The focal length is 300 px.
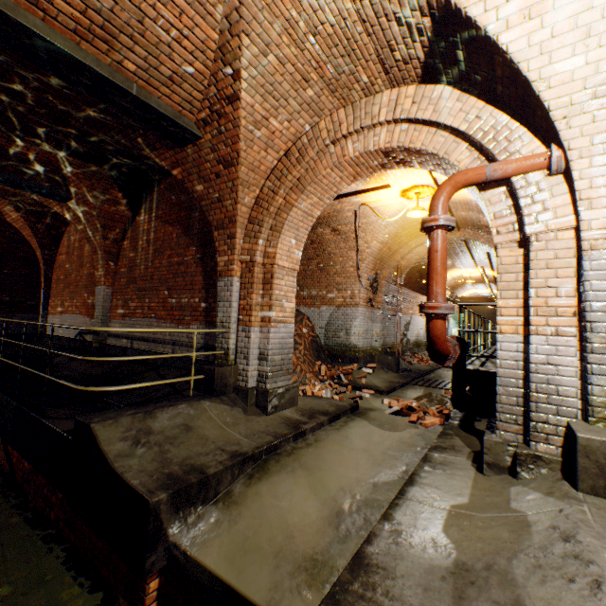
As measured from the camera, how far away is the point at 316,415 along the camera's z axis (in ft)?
17.1

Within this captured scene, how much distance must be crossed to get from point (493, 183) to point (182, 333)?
5.90 metres

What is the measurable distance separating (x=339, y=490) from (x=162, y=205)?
6.98m

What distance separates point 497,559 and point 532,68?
3.91 metres

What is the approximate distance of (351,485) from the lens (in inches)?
127

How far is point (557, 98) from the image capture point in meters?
2.73

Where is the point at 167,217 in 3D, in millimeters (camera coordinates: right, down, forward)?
(-3169, -1998, 7066)

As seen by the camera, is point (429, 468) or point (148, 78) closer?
point (429, 468)

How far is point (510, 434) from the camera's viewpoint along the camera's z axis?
10.4 feet

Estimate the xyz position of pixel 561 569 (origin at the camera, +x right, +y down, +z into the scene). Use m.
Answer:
(1.44, 1.48, 1.68)

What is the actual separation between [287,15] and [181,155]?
275cm

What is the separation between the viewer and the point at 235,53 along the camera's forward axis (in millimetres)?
3574

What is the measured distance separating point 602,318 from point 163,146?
6.26 meters

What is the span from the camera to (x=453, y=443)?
13.8 feet

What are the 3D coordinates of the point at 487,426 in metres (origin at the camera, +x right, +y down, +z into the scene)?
(2.17, 1.46, 3.57)

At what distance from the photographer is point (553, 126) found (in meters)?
2.84

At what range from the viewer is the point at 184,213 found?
6695 millimetres

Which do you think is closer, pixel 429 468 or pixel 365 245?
pixel 429 468

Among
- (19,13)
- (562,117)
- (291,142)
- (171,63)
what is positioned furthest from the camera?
(291,142)

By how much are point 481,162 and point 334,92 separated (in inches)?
88.4

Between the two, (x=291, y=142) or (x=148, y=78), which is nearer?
(x=148, y=78)

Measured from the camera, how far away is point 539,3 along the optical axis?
2482 mm

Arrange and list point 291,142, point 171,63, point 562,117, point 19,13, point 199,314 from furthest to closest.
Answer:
point 199,314, point 291,142, point 171,63, point 19,13, point 562,117
